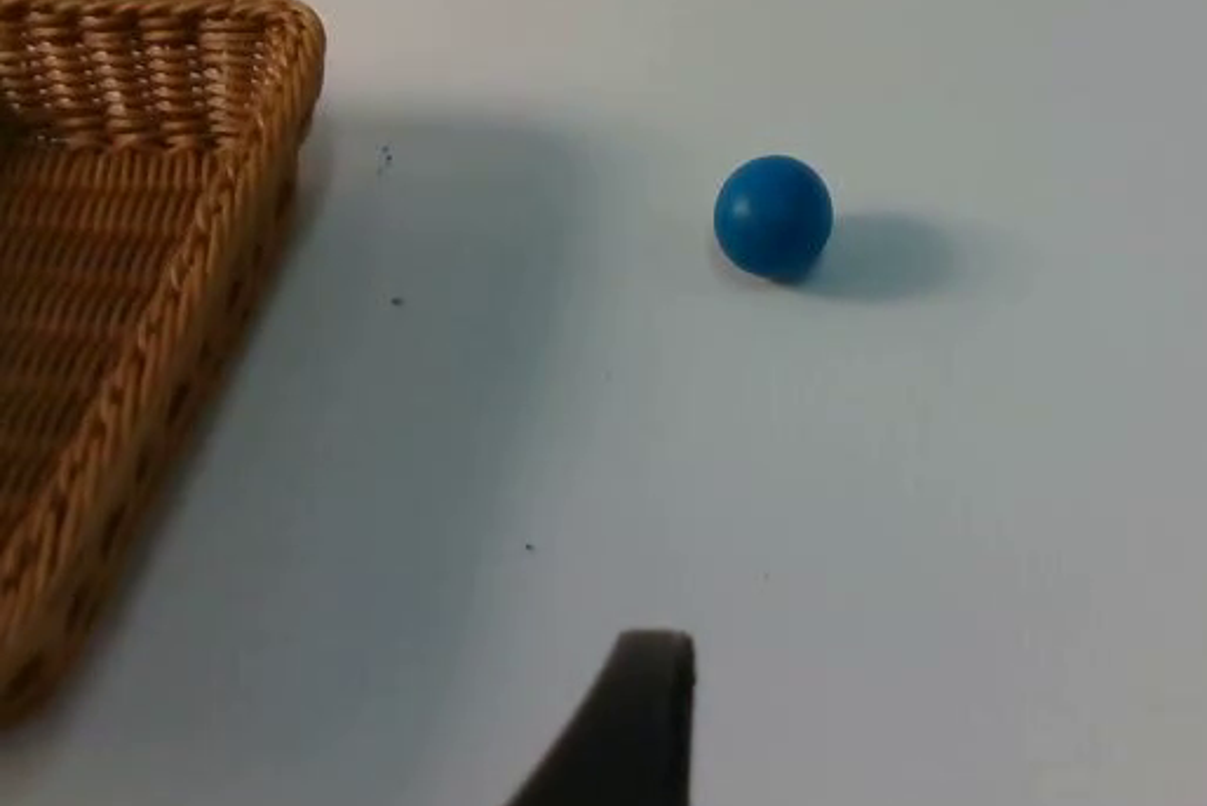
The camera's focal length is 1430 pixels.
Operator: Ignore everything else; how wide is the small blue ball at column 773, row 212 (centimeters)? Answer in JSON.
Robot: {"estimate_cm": 4.2}
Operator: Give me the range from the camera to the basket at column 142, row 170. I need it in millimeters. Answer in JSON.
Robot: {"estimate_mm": 560}
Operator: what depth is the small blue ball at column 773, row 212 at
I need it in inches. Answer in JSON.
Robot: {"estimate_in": 19.7}
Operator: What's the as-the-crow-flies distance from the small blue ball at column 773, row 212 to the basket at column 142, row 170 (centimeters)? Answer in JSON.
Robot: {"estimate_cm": 25.2}
